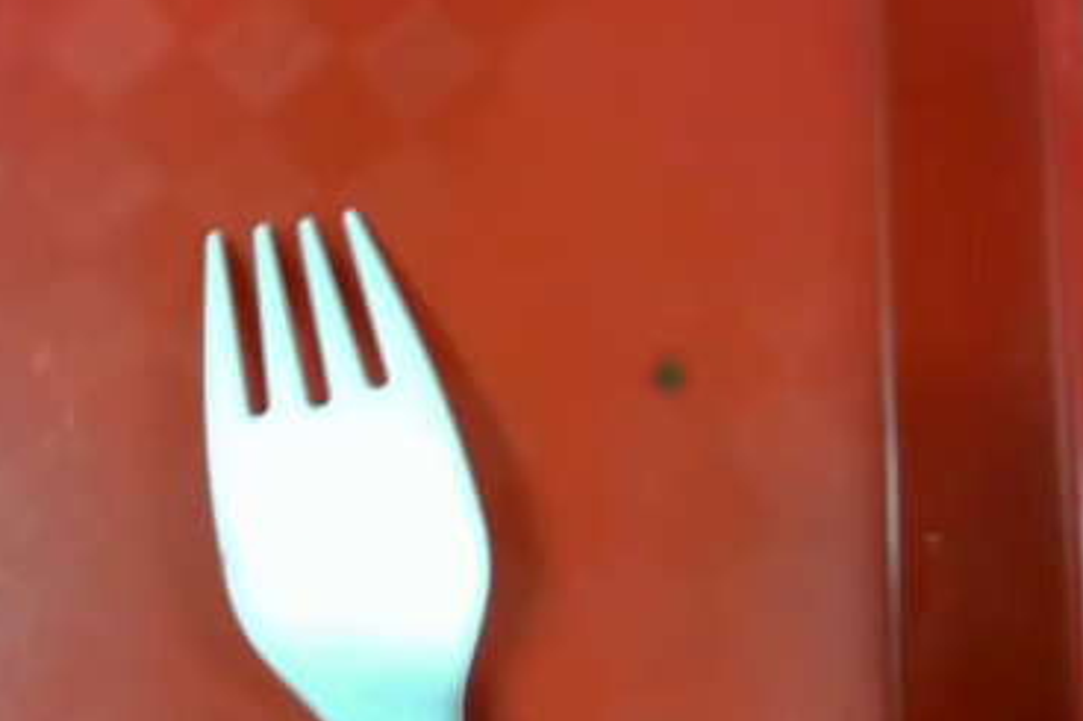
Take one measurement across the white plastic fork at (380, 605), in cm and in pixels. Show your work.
Actual size ~ 2.4 cm
Edges: (245, 629), (485, 588)
Size in pixels = sqrt((485 - 245)**2 + (629 - 588)**2) = 243 px
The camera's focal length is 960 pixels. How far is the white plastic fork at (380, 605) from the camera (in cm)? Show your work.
Distance = focal length * actual size / size in pixels = 960 * 2.4 / 243 = 9.5 cm
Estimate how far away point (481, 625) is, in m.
0.098
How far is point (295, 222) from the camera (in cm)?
10.9
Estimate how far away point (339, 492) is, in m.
0.098
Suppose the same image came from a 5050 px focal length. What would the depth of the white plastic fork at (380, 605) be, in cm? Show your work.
Distance = focal length * actual size / size in pixels = 5050 * 2.4 / 243 = 49.9 cm
